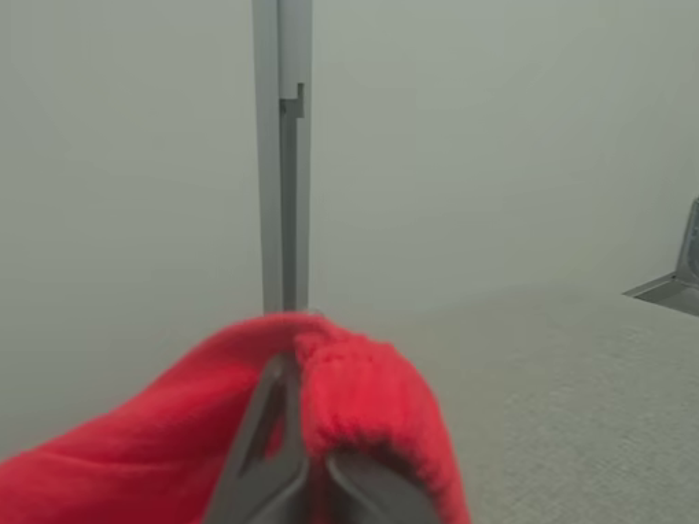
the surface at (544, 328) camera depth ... 56.8 centimetres
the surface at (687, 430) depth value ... 41.9 centimetres
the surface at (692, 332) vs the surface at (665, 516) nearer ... the surface at (665, 516)
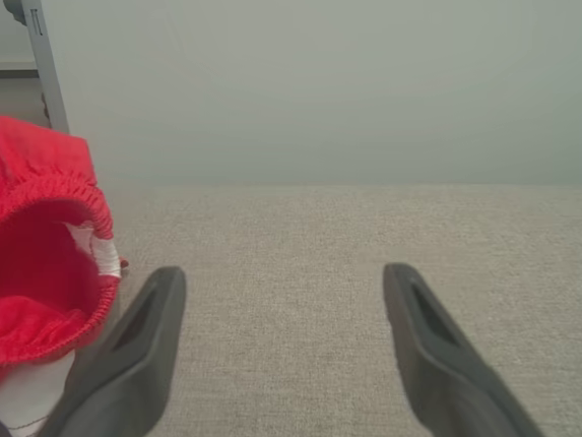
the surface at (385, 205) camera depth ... 43.0 centimetres
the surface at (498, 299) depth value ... 30.3 centimetres
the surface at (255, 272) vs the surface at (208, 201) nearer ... the surface at (255, 272)
